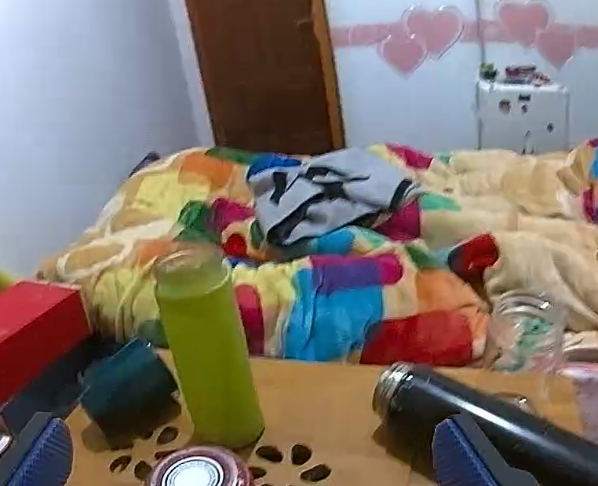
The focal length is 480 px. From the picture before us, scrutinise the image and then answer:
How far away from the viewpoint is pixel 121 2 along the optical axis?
7.361ft

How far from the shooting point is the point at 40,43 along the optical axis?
1.688 m

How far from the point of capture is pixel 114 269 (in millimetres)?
789

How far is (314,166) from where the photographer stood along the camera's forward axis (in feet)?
3.560

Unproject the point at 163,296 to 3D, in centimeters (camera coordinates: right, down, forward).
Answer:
(-10.1, 3.9, 35.1)

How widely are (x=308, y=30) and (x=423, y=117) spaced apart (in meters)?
0.960

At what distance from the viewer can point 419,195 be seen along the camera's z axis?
37.74 inches

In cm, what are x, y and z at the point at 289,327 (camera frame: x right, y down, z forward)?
(-1.4, 12.3, 70.0)

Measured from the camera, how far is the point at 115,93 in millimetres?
2218

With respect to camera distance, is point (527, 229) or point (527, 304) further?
point (527, 229)

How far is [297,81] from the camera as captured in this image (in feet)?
9.325

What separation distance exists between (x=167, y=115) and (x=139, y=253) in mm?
2109

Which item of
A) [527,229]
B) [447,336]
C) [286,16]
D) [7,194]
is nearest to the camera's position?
[447,336]

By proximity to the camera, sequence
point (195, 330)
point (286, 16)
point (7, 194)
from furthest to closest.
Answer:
1. point (286, 16)
2. point (7, 194)
3. point (195, 330)

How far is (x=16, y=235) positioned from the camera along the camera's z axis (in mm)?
1571

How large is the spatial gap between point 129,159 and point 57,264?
5.337 feet

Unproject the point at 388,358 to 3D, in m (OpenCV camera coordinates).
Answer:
(0.128, 0.159, 0.661)

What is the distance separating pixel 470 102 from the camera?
6.972 feet

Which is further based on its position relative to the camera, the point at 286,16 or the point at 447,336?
the point at 286,16

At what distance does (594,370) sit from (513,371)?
0.773 feet

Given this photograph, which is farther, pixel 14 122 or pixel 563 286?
pixel 14 122

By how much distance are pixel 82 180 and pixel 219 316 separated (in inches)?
73.46

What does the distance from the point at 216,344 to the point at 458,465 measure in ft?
0.927
